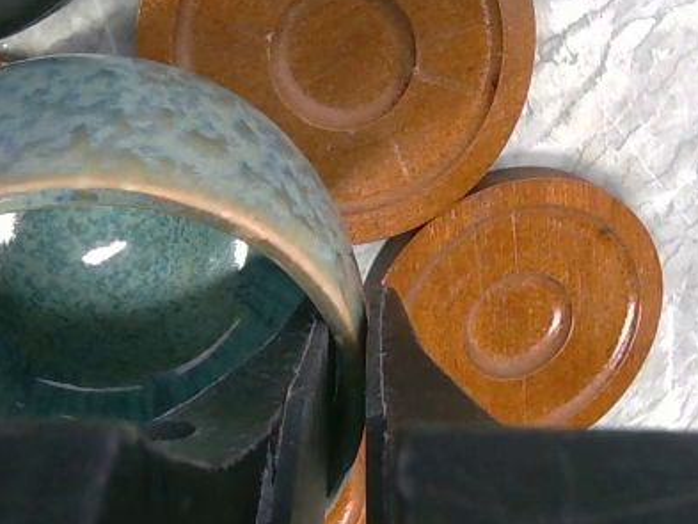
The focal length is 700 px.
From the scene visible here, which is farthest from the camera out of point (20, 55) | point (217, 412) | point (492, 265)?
point (492, 265)

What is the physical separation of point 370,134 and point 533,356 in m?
0.103

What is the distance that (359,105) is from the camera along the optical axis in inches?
7.73

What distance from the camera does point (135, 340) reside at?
6.65 inches

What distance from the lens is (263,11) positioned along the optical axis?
179 millimetres

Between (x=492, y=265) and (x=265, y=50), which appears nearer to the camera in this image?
(x=265, y=50)

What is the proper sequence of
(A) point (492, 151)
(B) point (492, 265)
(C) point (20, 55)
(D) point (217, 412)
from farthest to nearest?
(B) point (492, 265)
(A) point (492, 151)
(C) point (20, 55)
(D) point (217, 412)

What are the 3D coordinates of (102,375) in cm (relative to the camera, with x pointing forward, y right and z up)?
(17.0, -5.8, -2.7)

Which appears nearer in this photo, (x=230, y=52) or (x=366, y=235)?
(x=230, y=52)

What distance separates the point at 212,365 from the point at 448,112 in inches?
3.78

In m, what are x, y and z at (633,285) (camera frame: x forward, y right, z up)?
(0.239, 0.099, -0.008)

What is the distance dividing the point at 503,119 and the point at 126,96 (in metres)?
0.120

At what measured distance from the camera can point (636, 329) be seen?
9.71 inches

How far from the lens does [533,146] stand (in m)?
0.221

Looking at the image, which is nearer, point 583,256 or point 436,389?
point 436,389

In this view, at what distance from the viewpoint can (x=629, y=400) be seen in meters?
0.275

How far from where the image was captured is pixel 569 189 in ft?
0.713

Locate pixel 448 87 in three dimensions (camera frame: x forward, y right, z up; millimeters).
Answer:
(197, 29, 50)

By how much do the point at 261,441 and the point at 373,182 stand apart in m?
0.141

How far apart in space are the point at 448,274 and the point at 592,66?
0.080 metres

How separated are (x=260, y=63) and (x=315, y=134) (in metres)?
0.025

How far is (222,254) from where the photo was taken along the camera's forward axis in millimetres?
165

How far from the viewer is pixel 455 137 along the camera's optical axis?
8.01 inches
